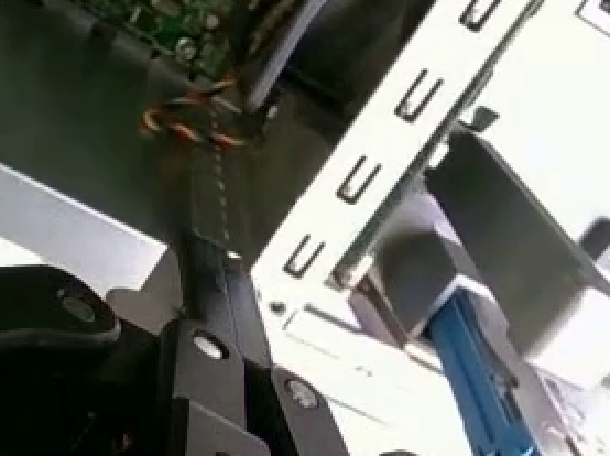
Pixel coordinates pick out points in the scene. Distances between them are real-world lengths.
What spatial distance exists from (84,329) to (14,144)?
12.6 centimetres

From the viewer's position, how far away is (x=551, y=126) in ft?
1.26

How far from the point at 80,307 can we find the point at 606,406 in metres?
0.31

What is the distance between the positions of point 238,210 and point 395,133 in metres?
0.08

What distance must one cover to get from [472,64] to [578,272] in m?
0.10

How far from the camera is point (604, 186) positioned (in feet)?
1.31

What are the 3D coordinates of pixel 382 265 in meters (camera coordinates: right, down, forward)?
(0.034, 0.017, 0.404)

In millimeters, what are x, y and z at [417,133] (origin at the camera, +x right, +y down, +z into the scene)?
(24, -20, 197)

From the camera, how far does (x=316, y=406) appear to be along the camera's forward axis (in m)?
0.12

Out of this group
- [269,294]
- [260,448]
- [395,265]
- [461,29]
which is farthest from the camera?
[395,265]

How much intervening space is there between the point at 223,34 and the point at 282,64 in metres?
0.14

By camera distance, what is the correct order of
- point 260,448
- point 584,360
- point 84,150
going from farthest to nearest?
1. point 584,360
2. point 84,150
3. point 260,448

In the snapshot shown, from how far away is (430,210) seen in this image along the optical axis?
1.293ft

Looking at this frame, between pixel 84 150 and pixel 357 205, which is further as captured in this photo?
pixel 84 150

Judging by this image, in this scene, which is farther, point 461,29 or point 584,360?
point 584,360

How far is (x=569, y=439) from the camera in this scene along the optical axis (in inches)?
12.68

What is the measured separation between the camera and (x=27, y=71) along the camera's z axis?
264 millimetres

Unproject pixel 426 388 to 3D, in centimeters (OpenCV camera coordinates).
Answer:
(6.0, 8.1, 44.6)

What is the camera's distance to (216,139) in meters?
0.29

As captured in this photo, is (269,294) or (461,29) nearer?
(461,29)

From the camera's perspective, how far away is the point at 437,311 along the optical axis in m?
0.38

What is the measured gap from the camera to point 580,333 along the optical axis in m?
0.26

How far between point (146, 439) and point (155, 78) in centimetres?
25.4
